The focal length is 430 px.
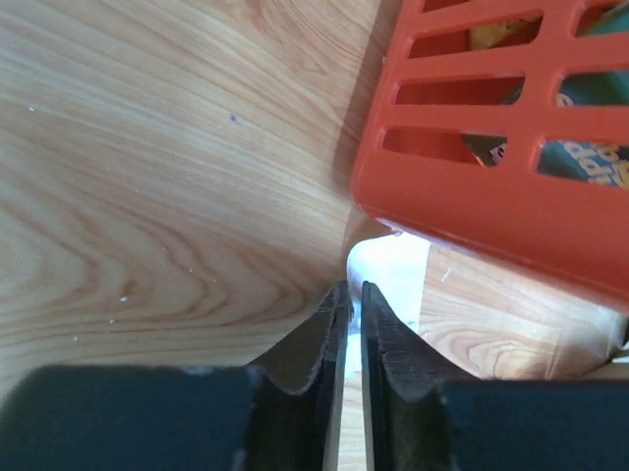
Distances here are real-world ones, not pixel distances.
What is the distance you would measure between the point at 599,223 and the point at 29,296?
11.5cm

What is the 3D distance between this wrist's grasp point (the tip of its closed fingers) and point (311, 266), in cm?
1.8

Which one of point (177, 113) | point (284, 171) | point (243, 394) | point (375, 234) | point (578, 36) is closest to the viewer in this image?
point (243, 394)

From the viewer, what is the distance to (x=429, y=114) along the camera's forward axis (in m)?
0.11

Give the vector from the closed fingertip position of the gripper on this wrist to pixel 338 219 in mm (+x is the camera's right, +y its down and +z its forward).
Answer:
(-5, -24, -1)

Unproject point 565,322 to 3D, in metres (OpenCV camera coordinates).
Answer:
(0.201, 0.070, 0.320)

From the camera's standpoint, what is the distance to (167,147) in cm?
10.8

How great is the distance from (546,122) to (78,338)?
11.5 cm

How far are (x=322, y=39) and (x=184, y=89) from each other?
0.154 feet

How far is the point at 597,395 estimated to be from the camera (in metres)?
0.03

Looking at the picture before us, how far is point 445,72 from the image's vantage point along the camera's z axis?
11.0 cm

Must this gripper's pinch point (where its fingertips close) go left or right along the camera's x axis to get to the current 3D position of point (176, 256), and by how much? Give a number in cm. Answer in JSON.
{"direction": "left", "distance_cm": 4.9}

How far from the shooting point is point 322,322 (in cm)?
10.2

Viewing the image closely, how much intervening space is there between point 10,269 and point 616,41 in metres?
0.13

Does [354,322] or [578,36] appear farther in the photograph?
[354,322]

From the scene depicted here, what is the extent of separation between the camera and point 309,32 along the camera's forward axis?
4.95 inches

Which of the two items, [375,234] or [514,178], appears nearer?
[514,178]

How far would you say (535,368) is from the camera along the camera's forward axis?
296 mm

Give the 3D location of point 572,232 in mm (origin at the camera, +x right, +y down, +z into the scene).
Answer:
(48, -1, 74)

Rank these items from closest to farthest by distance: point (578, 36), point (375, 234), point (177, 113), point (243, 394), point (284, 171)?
point (243, 394)
point (578, 36)
point (177, 113)
point (284, 171)
point (375, 234)

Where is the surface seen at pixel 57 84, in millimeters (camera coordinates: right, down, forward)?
(-52, -31, 92)

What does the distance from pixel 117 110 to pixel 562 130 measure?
96mm

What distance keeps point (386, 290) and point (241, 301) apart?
2.51 inches

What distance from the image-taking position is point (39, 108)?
0.09 meters

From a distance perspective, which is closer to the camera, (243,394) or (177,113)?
(243,394)

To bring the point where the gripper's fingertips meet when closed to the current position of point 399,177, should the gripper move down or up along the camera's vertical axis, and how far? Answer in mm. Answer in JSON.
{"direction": "up", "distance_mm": 35}

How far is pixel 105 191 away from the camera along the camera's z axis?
0.332 feet
